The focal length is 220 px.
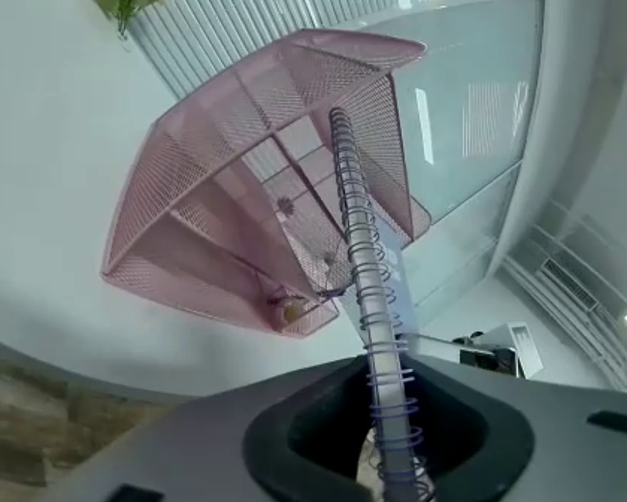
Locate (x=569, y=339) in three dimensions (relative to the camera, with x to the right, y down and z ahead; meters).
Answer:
(3.333, 1.324, 1.700)

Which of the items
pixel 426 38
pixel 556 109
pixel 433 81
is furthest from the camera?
pixel 556 109

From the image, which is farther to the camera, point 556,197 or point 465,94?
point 556,197

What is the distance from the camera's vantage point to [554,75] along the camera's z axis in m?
0.611

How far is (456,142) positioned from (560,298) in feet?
9.016

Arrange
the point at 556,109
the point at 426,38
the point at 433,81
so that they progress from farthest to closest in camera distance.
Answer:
the point at 556,109 > the point at 433,81 > the point at 426,38

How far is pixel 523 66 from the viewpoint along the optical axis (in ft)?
1.941

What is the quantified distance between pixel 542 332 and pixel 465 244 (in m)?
2.190

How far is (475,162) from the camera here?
972mm

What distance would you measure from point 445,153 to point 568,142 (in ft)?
5.774

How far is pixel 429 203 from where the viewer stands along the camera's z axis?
107.9 cm

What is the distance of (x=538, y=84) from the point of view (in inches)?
25.69

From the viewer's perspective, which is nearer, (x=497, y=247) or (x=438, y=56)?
(x=438, y=56)

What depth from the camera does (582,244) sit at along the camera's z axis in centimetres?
144.7

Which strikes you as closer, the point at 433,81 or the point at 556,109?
the point at 433,81

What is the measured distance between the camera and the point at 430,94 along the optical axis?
0.657 metres

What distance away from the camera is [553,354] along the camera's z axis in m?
1.762

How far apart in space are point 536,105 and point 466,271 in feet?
5.687

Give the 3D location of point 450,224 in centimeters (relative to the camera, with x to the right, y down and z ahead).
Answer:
(88.4, -17.0, 128.5)

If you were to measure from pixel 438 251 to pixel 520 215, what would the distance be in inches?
47.48

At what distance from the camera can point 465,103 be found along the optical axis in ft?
2.333

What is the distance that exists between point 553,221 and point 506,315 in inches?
57.18

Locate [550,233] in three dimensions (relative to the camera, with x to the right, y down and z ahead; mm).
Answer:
(2987, -195, 1878)
